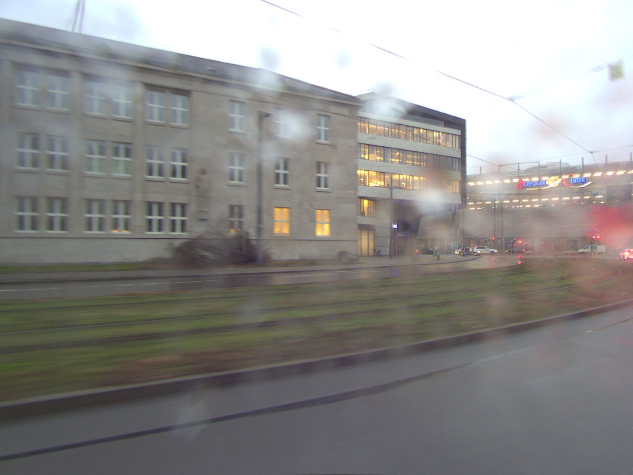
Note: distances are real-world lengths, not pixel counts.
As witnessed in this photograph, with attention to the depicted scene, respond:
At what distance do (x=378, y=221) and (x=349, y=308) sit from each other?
52.0m

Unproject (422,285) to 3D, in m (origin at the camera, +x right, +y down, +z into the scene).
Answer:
(3.45, 1.49, 12.43)

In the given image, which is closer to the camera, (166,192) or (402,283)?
(402,283)

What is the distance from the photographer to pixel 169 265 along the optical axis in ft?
69.6

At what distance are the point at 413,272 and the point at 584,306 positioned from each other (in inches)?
391

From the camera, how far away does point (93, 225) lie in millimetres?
24859

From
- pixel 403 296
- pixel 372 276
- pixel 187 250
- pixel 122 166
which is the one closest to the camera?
pixel 403 296

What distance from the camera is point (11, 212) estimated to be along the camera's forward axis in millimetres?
23263

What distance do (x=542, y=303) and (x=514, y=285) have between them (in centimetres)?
418

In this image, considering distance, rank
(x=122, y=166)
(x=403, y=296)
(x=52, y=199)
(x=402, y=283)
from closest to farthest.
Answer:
1. (x=403, y=296)
2. (x=402, y=283)
3. (x=122, y=166)
4. (x=52, y=199)

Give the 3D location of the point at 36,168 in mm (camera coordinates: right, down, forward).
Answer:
(-16074, -3853, 23681)

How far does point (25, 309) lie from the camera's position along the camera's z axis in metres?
7.76

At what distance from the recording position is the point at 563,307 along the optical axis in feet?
26.3

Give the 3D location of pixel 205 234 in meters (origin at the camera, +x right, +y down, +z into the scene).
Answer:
(-7.41, -0.18, 26.66)

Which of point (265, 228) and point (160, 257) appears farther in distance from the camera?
point (265, 228)

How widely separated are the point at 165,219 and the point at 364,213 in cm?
3545

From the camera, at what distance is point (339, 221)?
99.9 ft

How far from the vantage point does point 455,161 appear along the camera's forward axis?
6417 cm

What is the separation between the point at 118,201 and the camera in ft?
95.9

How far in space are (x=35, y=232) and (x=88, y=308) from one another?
19.1 m

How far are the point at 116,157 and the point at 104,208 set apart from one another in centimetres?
319

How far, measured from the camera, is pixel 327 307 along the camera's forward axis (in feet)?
26.5

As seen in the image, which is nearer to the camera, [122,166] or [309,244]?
[122,166]
